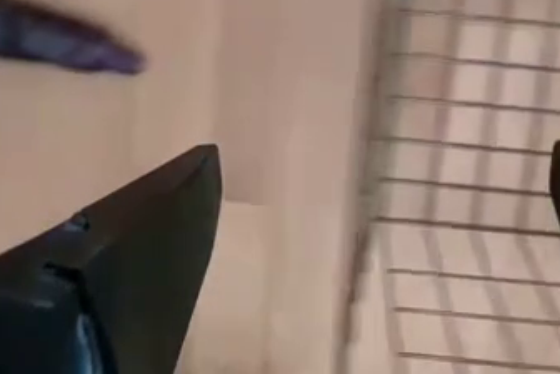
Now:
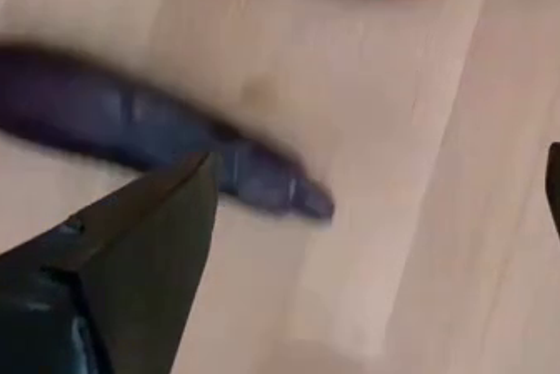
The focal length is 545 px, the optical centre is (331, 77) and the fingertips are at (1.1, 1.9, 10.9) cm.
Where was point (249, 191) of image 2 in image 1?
[66, 57]
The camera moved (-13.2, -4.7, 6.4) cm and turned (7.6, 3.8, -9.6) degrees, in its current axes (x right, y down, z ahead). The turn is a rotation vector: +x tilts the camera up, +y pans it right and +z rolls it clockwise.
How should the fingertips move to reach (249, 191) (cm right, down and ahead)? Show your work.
Same point in image 1: (66, 57)
Lens distortion: small
With the camera's turn undone = (66, 57) rotated by (-7.6, -3.8, 9.6) degrees = (22, 81)
Shift in x = 22 - 249 = -227 px
Pixels from centre = 22 - 331 = -309 px
Depth = (focal length * move right - pixels from centre * move ahead) / shift = (545 * (-13.2) - (-309) * 6.4) / (-227) = (-7194 - (-1977.6)) / (-227) = -5216.4 / (-227) = 23.0 cm
Right of the camera = (x - centre x) * depth / focal length = (249 - 331) * 23.0 / 545 = -3.5 cm
Down from the camera = (y - centre y) * depth / focal length = (191 - 77) * 23.0 / 545 = 4.8 cm
Offset = (right, down, depth) - fingertips = (-3.5, 4.8, 23.0) - (1.1, 1.9, 10.9) = (-4.6, 2.9, 12.1) cm
Between the fingers? no
